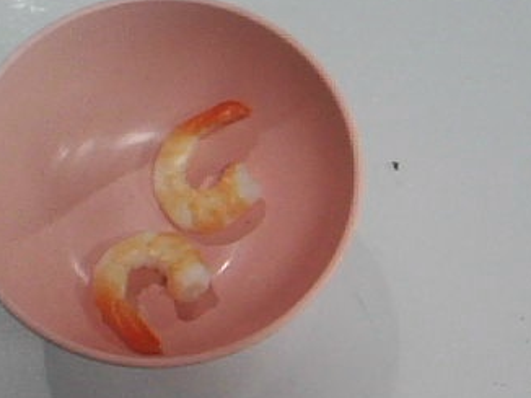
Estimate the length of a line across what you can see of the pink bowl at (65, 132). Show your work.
Physical size ≈ 13.4 cm
Edges: (18, 318), (294, 43)
Size in the image = √((294 − 18)² + (318 − 43)²) = 390 px
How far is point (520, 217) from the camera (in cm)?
32.5
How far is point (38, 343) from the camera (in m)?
0.309
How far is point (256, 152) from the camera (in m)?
0.315
